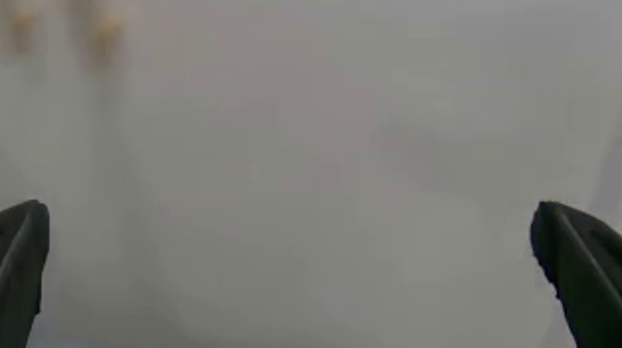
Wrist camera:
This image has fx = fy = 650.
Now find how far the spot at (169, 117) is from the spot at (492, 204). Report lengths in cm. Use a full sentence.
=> The Euclidean distance from the spot at (492, 204) to the spot at (169, 117) measures 25.8 cm.
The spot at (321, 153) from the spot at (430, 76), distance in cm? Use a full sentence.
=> The spot at (321, 153) and the spot at (430, 76) sit about 11.0 cm from each other.
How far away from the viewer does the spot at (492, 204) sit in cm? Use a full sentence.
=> The estimated depth of the spot at (492, 204) from the camera is 47.4 cm.
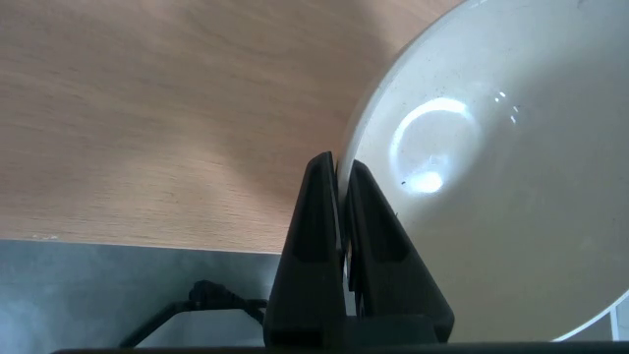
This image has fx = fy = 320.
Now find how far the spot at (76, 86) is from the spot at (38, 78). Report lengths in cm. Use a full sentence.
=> The Euclidean distance from the spot at (38, 78) to the spot at (76, 86) measures 1.2 cm.
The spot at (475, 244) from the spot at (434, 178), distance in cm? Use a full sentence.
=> The spot at (475, 244) and the spot at (434, 178) sit about 4.0 cm from each other.
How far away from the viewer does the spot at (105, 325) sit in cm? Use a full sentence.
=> The estimated depth of the spot at (105, 325) from the camera is 77.8 cm.
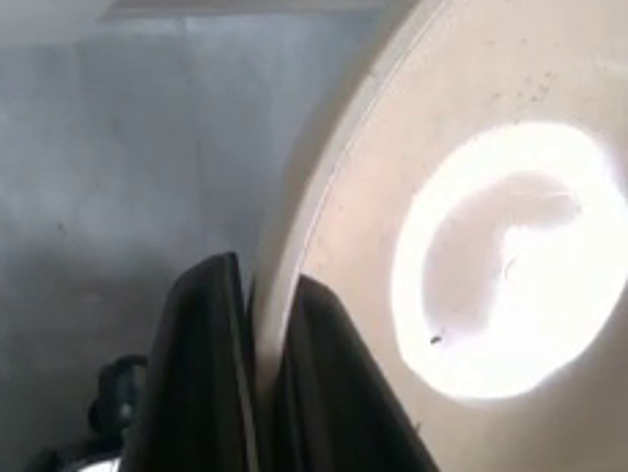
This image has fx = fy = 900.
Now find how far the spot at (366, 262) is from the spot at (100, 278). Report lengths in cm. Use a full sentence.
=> The Euclidean distance from the spot at (100, 278) to the spot at (366, 262) measures 62.0 cm.
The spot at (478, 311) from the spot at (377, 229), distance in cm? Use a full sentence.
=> The spot at (478, 311) and the spot at (377, 229) sit about 3.1 cm from each other.
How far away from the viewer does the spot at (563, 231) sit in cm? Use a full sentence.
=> The estimated depth of the spot at (563, 231) from the camera is 17.1 cm.
